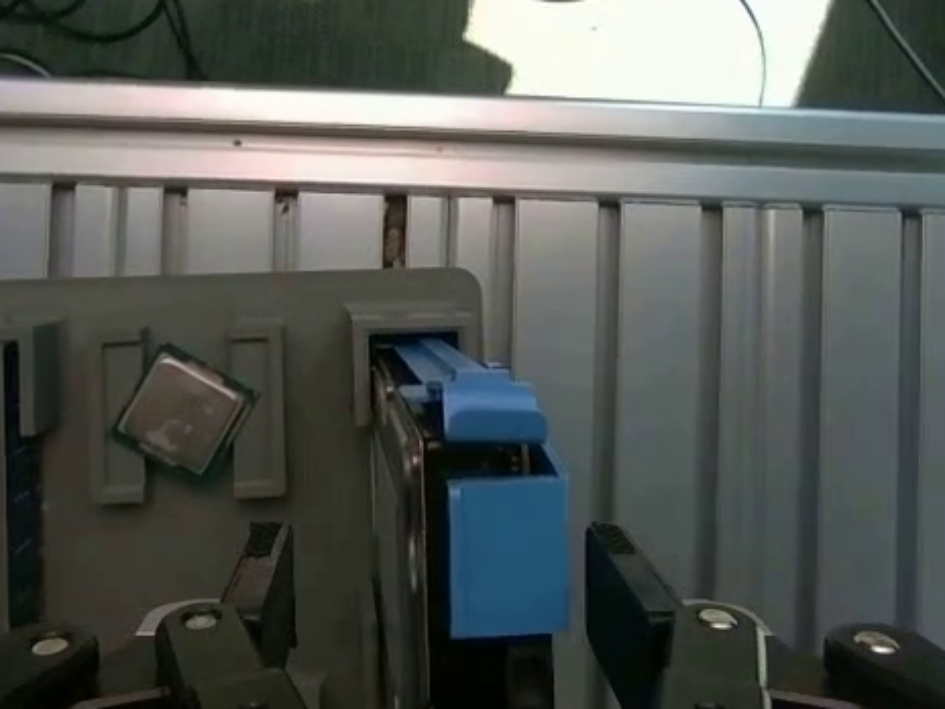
If paper is unrolled rightward across the image from beyond both, which of the blue-railed disk or the processor chip located at [178, 408] vanishes under it second? Format: JSON
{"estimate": "the blue-railed disk"}
For the processor chip located at [178, 408] and the blue-railed disk to be equally far from the camera by moving only the blue-railed disk, should the blue-railed disk go away from the camera or toward the camera? Format: JSON
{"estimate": "away from the camera"}
If things can only be pushed rightward in the camera's view, which of the blue-railed disk or the processor chip located at [178, 408] should be pushed to widen the gap between them? Format: JSON
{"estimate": "the blue-railed disk"}
